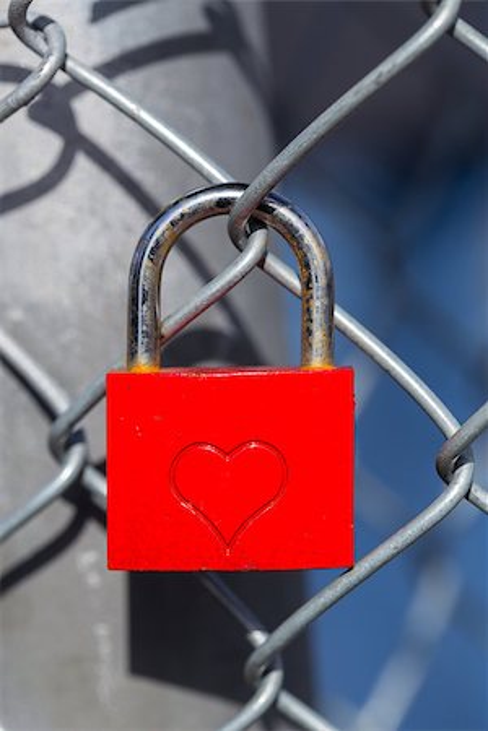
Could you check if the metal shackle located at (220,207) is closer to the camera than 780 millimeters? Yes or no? Yes.
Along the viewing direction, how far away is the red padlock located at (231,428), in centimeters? 32.3 centimeters.
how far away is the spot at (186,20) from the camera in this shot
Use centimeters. 36.1 centimeters.
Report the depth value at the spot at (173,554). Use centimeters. 32.4 centimeters.
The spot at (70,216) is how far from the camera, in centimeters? 35.7 centimeters.
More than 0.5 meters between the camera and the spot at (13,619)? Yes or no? No.
